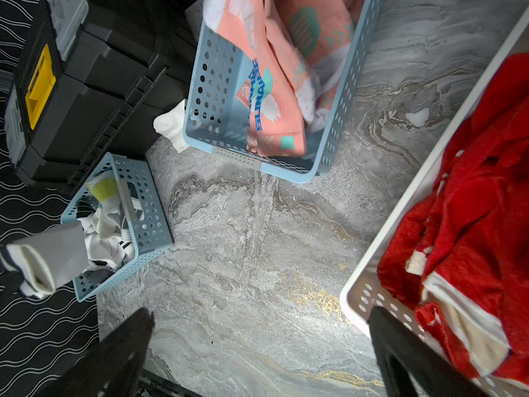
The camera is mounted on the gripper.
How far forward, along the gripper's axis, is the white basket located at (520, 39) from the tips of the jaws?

12.3 centimeters from the fingertips.

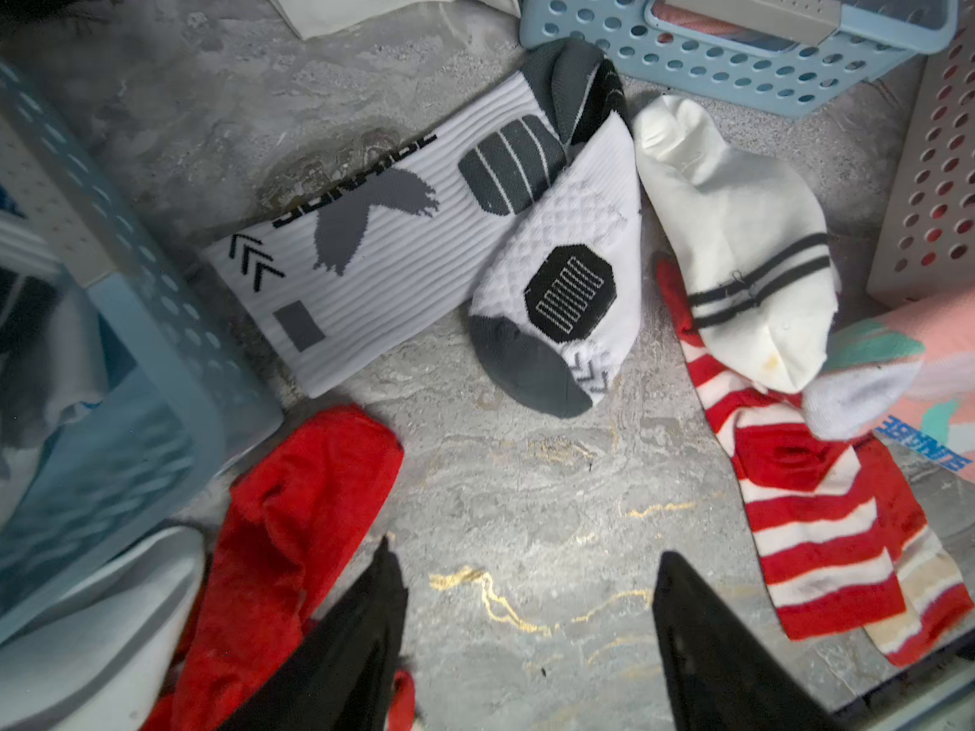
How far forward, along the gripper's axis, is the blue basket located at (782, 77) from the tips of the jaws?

21.0 centimeters from the fingertips.

